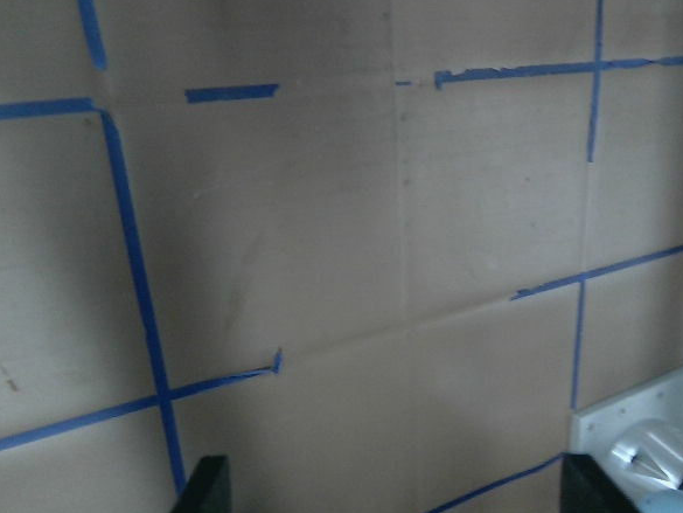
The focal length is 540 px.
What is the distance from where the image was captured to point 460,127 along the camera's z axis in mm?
519

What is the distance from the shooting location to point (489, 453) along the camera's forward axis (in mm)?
648

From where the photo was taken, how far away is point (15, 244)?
385mm

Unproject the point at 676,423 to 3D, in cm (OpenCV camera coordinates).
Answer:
(51.1, 25.5, 80.3)

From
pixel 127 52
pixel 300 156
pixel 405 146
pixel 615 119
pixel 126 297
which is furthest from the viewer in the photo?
pixel 615 119

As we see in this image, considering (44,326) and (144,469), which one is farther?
(144,469)

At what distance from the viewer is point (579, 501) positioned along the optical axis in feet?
0.43

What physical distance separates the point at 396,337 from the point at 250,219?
197 mm

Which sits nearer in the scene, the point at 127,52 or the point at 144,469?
the point at 127,52

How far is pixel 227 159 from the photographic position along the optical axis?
43.3 centimetres

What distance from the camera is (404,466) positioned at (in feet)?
1.94

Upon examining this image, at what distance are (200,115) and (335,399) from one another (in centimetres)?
29.2

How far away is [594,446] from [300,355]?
18.73 inches

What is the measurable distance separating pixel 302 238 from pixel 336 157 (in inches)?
3.04

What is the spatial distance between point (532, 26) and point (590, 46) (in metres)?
0.08

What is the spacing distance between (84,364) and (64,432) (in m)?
0.06

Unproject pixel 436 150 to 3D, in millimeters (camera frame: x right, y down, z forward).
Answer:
(90, -101, 513)

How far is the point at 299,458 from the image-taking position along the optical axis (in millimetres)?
530

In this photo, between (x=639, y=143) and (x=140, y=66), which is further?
(x=639, y=143)

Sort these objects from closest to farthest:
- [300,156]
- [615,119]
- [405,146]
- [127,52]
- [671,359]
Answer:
[127,52] < [300,156] < [405,146] < [615,119] < [671,359]

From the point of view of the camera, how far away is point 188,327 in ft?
1.48

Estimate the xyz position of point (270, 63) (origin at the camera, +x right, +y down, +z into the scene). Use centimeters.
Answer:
(-5.6, -15.2, 42.9)

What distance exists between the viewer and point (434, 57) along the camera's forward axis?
490mm
